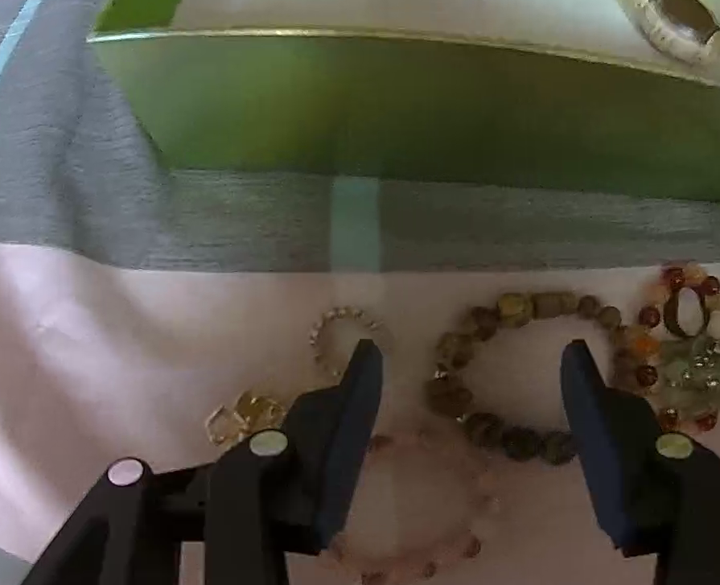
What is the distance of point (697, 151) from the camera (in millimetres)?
122

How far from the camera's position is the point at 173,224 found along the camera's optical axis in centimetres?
16.1

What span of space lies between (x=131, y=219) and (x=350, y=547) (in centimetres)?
12.8

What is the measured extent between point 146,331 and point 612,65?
15.5cm

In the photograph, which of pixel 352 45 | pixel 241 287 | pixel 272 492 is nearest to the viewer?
pixel 272 492

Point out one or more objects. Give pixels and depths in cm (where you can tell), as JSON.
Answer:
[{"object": "pink bead bracelet", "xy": [425, 520]}, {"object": "green box", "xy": [470, 117], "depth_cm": 12.3}, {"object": "brown bead bracelet", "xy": [518, 359]}]

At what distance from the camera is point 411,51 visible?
0.10 meters

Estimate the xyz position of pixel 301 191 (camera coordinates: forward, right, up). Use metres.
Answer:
(0.162, -0.020, 0.033)

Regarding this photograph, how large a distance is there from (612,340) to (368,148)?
0.10m

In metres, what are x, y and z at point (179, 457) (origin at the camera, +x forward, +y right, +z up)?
(0.145, -0.059, -0.053)

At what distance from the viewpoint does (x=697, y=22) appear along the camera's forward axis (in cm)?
16.0

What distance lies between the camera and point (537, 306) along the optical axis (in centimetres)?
14.9

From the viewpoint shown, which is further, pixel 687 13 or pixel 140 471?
pixel 687 13

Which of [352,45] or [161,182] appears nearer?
[352,45]

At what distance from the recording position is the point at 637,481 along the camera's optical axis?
0.07 metres

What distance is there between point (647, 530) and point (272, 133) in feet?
0.43

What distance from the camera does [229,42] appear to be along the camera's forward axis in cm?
9.9

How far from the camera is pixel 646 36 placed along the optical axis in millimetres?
176
